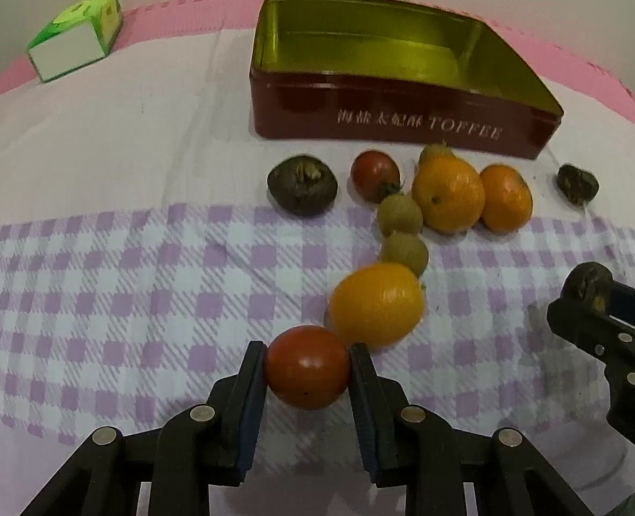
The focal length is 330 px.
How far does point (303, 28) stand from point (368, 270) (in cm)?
28.0

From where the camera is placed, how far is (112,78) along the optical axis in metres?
0.243

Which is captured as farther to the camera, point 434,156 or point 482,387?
point 434,156

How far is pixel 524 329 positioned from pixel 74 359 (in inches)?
9.45

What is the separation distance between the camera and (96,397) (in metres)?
0.122

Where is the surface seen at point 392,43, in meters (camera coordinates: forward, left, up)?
(0.283, -0.080, 0.224)

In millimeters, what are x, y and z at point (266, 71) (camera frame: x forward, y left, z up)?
(158, 27, 103)

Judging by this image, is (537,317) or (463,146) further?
(463,146)

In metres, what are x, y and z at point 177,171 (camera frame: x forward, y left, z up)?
(0.186, 0.086, 0.054)

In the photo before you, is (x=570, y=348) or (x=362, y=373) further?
(x=570, y=348)

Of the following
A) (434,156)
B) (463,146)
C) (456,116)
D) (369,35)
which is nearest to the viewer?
(434,156)

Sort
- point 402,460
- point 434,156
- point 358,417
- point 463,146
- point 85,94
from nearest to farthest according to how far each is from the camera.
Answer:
point 402,460, point 358,417, point 434,156, point 463,146, point 85,94

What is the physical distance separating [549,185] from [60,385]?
0.348 metres

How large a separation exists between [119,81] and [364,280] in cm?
29.7

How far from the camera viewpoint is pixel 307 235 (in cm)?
16.8

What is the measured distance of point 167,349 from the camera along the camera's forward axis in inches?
5.37

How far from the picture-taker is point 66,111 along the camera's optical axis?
221 millimetres

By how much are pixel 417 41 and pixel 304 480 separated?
1.270ft

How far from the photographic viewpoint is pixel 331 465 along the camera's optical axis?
0.391 feet

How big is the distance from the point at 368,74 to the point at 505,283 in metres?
0.139

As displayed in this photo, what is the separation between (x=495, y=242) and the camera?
0.572 ft

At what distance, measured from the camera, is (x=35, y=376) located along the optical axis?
12.1 cm

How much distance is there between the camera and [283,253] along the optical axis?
0.162 metres
